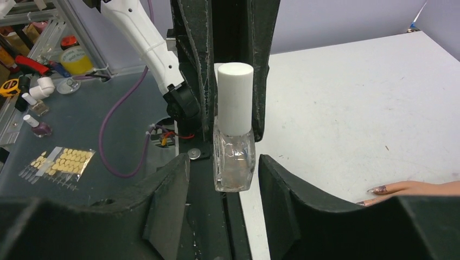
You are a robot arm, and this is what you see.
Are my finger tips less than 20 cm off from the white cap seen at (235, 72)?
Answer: Yes
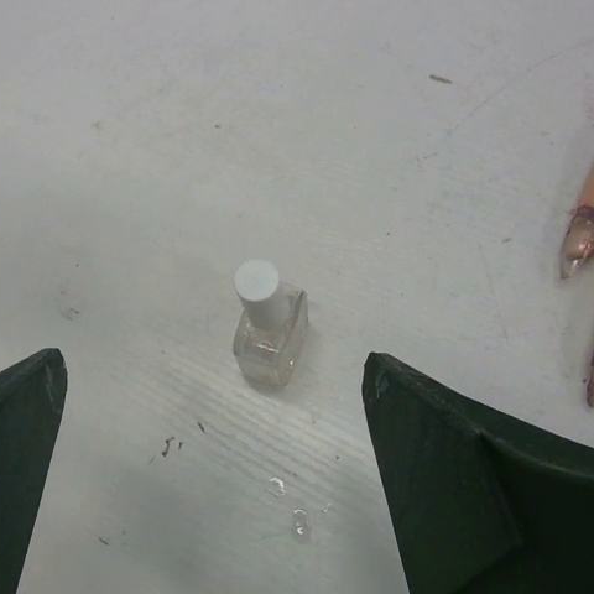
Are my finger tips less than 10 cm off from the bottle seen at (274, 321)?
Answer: Yes
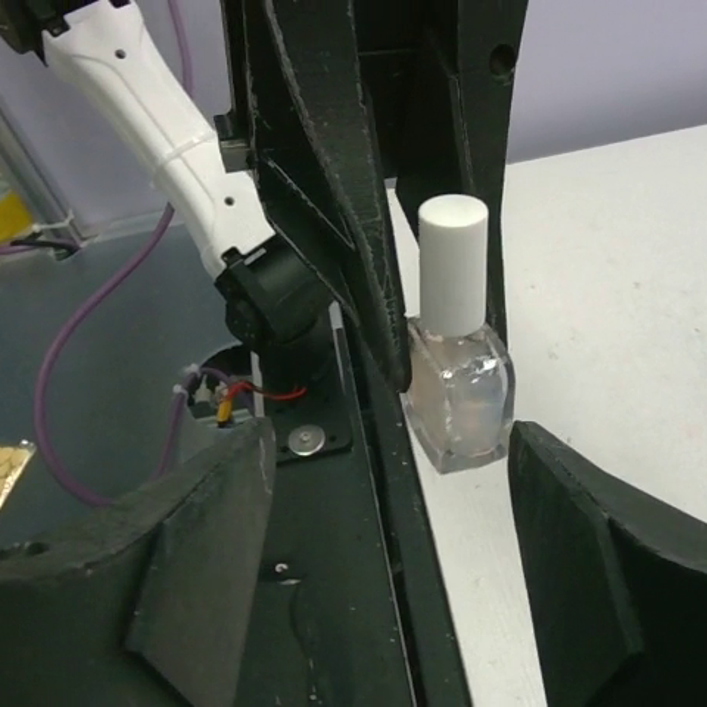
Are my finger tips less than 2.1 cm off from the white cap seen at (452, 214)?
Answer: No
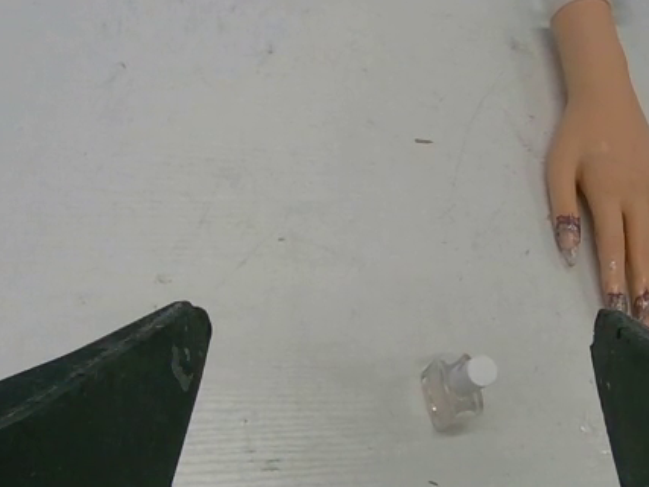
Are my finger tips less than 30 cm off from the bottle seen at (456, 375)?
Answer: Yes
